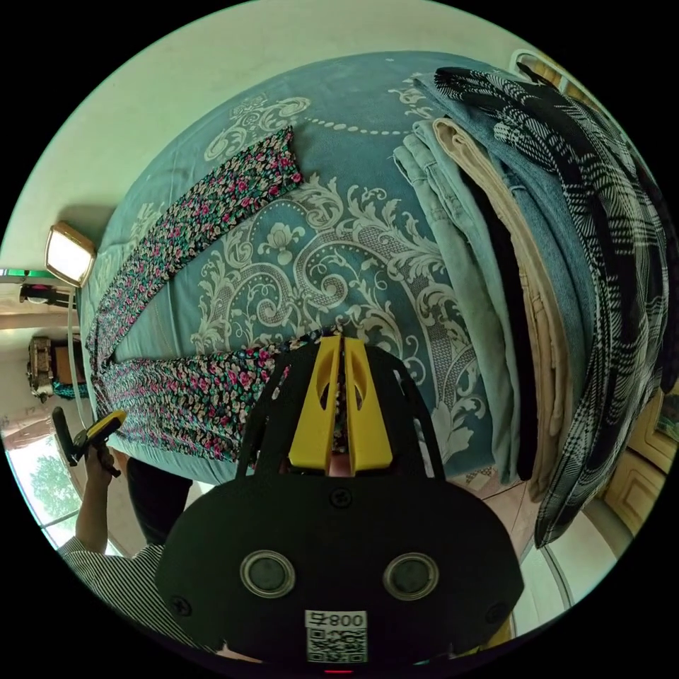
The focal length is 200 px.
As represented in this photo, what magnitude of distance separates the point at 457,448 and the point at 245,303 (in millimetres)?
369

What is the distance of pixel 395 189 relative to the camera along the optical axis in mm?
220

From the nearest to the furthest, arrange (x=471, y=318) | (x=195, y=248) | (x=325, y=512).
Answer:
1. (x=325, y=512)
2. (x=471, y=318)
3. (x=195, y=248)

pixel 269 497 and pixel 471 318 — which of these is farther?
pixel 471 318

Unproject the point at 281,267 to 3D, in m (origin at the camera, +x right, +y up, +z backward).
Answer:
(-0.082, 0.111, -0.260)

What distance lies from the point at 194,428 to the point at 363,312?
0.383 metres

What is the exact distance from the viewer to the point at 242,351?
0.269 metres

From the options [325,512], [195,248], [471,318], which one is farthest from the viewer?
[195,248]

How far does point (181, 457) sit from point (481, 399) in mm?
619

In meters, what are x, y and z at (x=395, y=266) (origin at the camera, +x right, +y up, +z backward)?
(0.069, 0.099, -0.229)

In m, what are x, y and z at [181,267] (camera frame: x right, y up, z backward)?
(-0.318, 0.157, -0.303)

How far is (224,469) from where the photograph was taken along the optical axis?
303 mm

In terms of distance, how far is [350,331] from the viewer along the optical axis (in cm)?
24.7

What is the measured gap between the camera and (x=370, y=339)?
24.2 cm

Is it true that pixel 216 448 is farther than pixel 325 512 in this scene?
Yes

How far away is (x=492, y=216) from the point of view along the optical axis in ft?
0.463

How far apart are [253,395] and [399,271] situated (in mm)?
263

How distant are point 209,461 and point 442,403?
0.441 metres

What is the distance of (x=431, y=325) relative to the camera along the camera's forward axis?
0.730 ft

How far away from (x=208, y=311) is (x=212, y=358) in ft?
0.275

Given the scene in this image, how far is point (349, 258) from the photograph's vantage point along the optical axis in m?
0.239

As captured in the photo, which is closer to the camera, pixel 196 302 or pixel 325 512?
pixel 325 512

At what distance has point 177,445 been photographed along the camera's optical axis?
0.325 m
